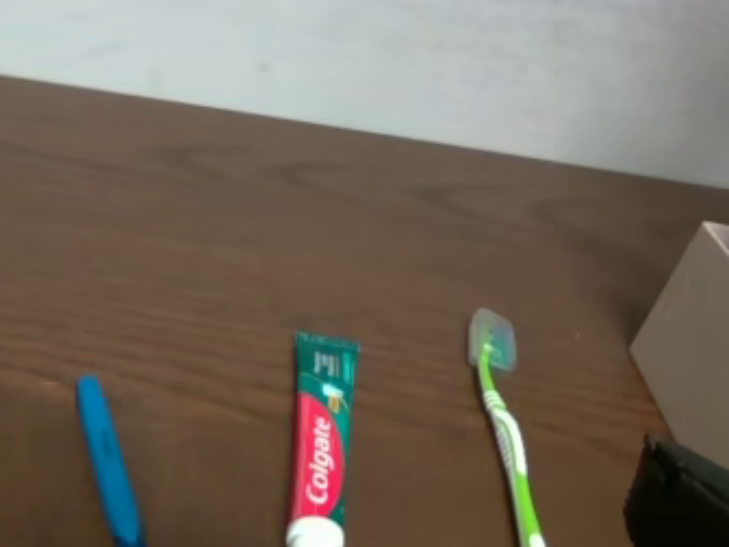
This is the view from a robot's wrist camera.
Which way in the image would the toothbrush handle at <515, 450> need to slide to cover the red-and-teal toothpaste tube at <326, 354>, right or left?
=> Left.
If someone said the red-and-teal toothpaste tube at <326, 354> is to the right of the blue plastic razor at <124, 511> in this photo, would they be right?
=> Yes.
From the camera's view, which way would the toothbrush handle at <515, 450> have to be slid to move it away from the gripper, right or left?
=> Right.
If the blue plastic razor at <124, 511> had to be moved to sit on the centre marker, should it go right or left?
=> Right.
